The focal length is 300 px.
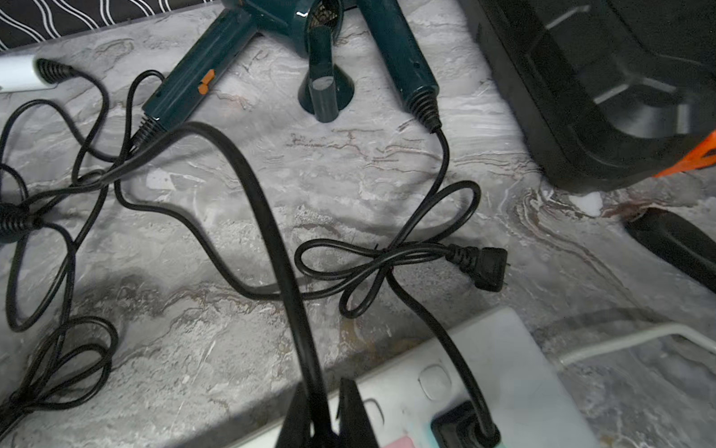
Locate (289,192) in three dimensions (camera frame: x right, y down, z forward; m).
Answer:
(-0.061, -0.026, 0.258)

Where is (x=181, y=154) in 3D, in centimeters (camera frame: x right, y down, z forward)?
(-17.3, -6.4, 27.9)

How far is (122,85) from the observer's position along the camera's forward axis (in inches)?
12.50

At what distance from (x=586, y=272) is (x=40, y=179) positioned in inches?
19.21

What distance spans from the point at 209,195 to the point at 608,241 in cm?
31.6

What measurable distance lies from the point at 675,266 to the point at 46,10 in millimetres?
693

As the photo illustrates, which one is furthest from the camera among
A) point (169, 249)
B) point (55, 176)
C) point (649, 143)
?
point (55, 176)

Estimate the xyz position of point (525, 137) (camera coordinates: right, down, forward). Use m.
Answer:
(0.137, -0.067, 0.265)

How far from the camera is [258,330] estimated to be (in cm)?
21.7

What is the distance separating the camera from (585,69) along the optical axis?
19.5 centimetres

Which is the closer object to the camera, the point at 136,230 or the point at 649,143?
the point at 649,143

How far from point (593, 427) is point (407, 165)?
20.0cm

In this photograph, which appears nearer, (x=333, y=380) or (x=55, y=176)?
(x=333, y=380)

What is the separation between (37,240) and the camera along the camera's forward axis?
25.0cm

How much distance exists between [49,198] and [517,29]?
430mm

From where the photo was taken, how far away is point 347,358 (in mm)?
209

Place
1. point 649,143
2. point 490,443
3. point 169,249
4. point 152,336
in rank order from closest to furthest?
point 490,443, point 649,143, point 152,336, point 169,249

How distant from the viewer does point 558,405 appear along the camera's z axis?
6.68 inches

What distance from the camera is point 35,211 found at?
0.855 feet

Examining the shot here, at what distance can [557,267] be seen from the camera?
0.227 m

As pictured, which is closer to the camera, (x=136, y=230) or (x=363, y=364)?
(x=363, y=364)

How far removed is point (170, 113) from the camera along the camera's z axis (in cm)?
26.7

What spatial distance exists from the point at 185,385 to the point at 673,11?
1.290 feet
